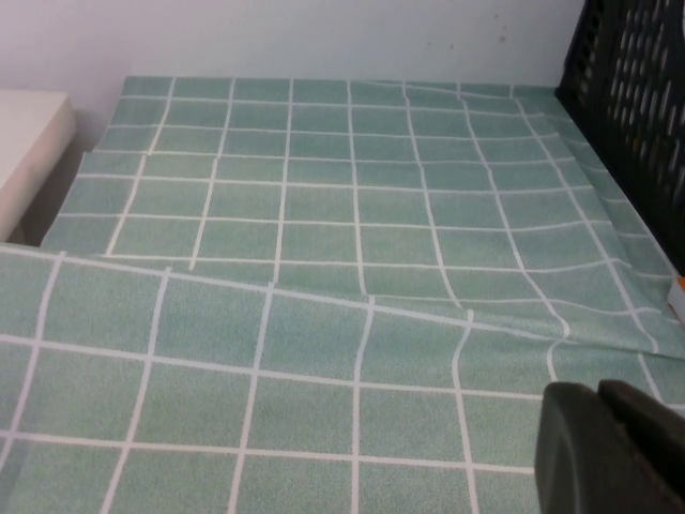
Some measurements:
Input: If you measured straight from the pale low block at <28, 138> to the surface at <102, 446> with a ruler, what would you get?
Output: 29.9 centimeters
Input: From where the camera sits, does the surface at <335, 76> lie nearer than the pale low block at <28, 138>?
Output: no
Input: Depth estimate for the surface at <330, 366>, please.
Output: 31.7 centimeters
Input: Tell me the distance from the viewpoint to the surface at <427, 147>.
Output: 49.8 centimeters
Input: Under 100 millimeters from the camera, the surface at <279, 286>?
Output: no
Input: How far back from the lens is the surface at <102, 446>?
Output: 28.0 centimeters
